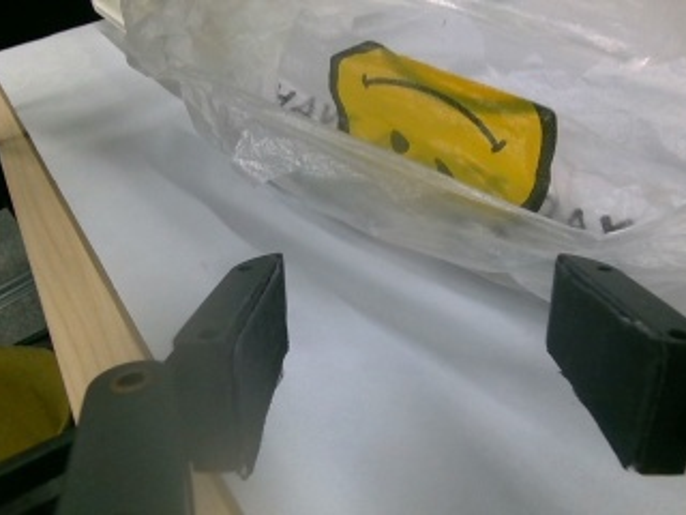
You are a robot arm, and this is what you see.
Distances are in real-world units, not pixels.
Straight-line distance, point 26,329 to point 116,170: 1.163 metres.
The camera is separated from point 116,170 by 0.304 metres.
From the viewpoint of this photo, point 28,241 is 0.277 metres away.
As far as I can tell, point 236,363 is 0.071 metres from the camera.
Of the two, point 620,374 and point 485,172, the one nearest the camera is point 620,374.
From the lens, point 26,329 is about 1.234 metres away.
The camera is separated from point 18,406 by 0.279 metres.
